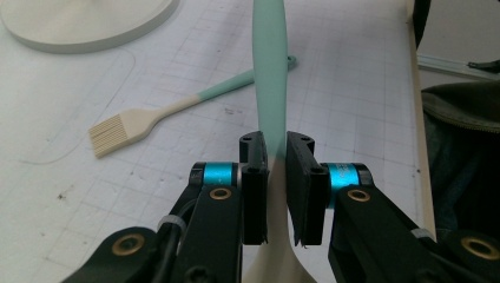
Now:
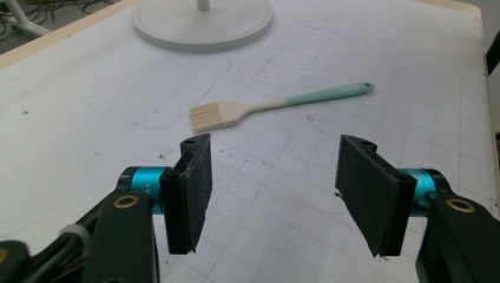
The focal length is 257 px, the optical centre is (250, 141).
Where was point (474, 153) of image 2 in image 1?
[399, 117]
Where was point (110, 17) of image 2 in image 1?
out of view
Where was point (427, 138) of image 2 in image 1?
[353, 110]
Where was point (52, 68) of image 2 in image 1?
out of view
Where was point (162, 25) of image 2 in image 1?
[42, 23]
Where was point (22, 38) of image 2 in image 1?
out of view
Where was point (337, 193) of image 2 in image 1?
hidden
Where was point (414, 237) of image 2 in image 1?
hidden
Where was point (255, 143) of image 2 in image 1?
[169, 155]
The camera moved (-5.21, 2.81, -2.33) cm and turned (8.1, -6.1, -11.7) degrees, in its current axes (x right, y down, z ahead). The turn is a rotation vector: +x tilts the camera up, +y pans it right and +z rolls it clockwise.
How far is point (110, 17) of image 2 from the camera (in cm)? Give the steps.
In image 1: out of view, so can't triangulate
Depth ≈ 38.4 cm
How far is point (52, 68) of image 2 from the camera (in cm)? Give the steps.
In image 1: out of view, so can't triangulate
Depth ≈ 29.9 cm
